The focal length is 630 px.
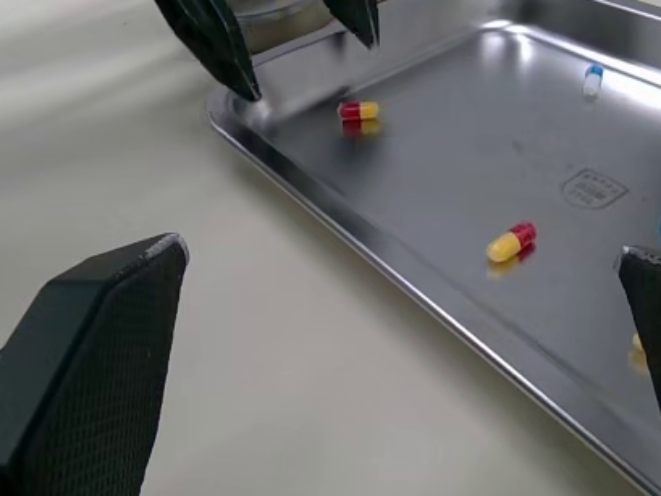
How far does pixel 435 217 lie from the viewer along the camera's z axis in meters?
0.241

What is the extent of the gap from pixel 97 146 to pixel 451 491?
0.242 metres

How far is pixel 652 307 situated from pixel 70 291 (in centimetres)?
8.0

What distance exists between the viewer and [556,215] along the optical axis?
0.236 meters

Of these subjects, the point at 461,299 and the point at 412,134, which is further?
the point at 412,134

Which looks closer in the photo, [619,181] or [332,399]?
[332,399]

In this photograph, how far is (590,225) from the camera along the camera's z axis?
230mm

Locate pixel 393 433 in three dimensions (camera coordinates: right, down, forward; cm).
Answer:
(1.8, 5.2, 18.0)

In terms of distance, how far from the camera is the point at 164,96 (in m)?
0.352

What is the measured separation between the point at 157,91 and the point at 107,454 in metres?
0.316

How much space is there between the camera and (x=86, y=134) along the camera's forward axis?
1.083 feet

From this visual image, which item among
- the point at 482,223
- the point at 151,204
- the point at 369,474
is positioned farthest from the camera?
the point at 151,204

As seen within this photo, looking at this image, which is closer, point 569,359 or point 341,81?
point 569,359

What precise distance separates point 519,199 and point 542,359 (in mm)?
99

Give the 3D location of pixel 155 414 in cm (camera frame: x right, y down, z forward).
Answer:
(-2.4, 2.3, 8.9)

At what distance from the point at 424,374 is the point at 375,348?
1.8 cm

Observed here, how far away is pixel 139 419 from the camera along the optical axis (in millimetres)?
81

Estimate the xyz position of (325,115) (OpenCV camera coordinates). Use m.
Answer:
(-0.002, -0.065, 0.307)

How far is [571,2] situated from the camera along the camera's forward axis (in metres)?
0.330

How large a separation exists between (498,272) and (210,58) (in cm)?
14.8

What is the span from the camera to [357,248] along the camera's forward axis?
203mm

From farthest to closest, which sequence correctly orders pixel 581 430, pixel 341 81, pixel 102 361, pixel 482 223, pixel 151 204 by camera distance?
pixel 341 81, pixel 151 204, pixel 482 223, pixel 581 430, pixel 102 361

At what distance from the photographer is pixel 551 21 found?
34.3cm
